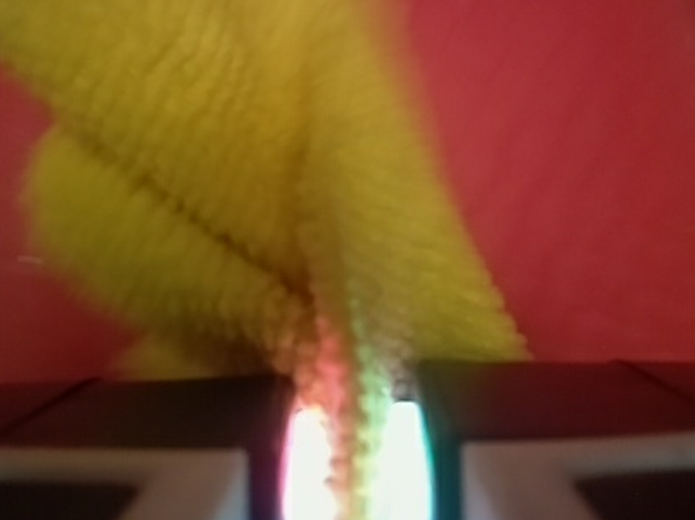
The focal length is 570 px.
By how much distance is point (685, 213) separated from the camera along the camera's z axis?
0.11m

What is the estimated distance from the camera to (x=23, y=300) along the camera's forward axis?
0.09m

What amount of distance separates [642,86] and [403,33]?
0.05m

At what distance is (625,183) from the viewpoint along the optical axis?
0.11m

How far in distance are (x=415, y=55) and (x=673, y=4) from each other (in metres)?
0.05

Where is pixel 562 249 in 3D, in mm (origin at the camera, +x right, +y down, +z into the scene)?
(41, -2, 109)

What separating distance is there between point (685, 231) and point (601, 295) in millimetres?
23

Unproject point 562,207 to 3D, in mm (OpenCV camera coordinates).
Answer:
(41, -10, 108)

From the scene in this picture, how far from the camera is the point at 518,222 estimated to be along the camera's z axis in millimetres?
106

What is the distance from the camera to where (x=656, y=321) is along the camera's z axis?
11.5cm

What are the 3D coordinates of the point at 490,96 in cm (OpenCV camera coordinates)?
(2.7, -3.0, 10.4)

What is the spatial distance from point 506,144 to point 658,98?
0.111 ft

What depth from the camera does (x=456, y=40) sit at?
0.333 ft

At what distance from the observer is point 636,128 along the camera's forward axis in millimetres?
109

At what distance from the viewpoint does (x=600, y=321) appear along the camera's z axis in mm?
112

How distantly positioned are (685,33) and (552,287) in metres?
0.06

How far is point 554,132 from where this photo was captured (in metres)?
0.11
